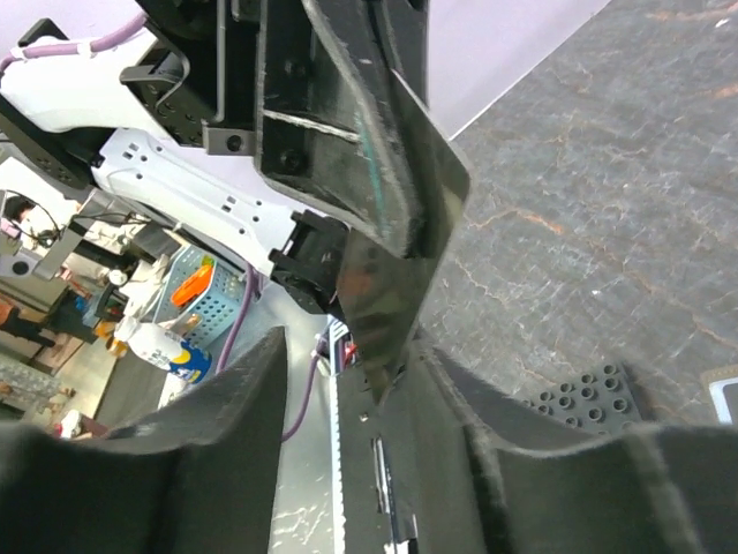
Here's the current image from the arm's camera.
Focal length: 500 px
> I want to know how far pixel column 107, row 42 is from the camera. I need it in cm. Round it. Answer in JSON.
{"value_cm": 33}
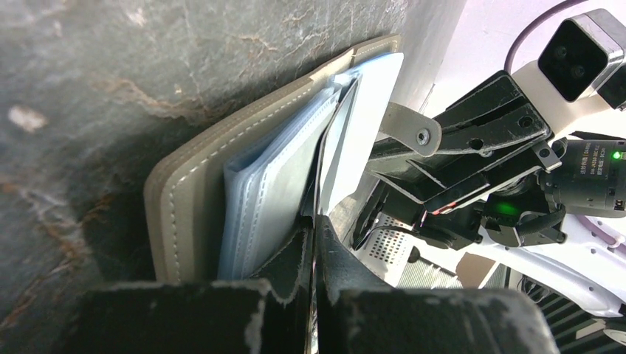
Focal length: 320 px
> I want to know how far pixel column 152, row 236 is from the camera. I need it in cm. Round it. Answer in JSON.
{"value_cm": 6}
